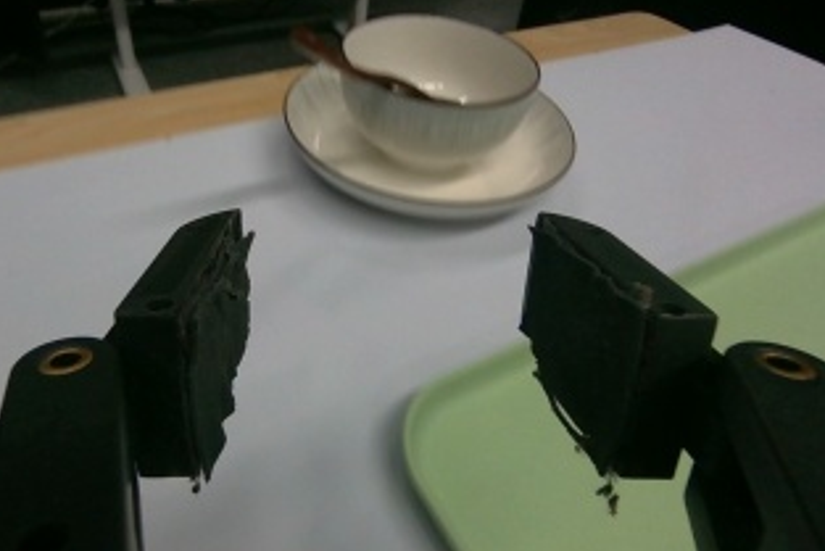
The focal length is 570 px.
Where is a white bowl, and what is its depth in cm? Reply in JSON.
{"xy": [459, 59], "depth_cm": 36.8}
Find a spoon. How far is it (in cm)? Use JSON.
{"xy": [341, 61], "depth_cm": 31.5}
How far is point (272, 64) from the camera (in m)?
1.777
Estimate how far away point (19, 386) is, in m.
0.064
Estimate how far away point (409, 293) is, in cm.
29.1
